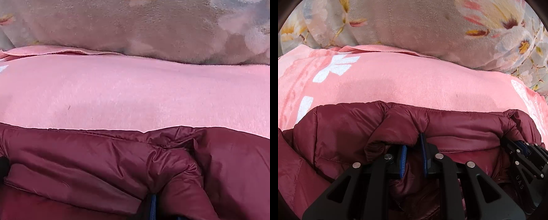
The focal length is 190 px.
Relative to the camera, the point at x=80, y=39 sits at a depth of 27.6 centimeters.
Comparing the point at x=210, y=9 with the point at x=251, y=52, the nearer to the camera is the point at x=210, y=9.
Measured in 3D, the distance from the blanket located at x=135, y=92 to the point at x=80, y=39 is 15.3 centimeters.
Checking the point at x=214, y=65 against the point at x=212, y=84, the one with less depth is the point at x=212, y=84.
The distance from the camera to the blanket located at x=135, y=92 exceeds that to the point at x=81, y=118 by 2.5 centimeters.
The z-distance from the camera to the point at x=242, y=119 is 15.4 centimeters.
